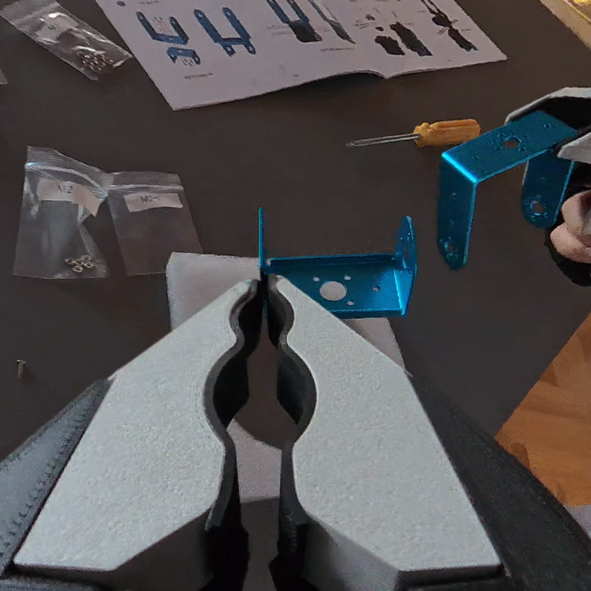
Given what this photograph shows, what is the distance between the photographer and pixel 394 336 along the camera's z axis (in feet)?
0.92

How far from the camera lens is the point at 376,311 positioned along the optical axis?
155 mm

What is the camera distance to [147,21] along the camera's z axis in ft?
1.14

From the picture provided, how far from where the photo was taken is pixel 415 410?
0.09 metres

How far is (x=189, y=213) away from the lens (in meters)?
0.28

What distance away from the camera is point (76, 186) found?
0.23 meters

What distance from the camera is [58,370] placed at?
20.3 cm

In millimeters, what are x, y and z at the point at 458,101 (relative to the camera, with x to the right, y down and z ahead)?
(144, -170, 477)

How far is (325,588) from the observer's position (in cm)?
7.2

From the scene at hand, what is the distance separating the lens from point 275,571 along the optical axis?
0.20 metres

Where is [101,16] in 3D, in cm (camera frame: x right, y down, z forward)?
(-12.5, -17.5, 33.2)

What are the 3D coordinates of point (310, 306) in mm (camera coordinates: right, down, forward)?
(3, 3, 119)
